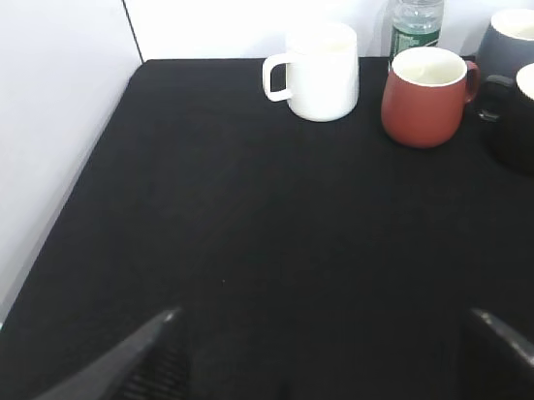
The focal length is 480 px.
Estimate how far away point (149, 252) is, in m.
0.43
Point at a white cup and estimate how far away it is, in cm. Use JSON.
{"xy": [322, 91], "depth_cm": 54.1}
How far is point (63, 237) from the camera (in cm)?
44.1
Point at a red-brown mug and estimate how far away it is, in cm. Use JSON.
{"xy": [442, 94], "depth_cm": 47.7}
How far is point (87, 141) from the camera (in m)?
0.56
